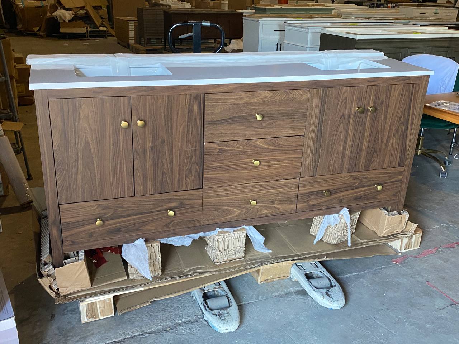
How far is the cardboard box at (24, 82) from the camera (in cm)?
515.6
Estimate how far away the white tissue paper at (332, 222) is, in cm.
247.7
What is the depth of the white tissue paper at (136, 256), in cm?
204.5
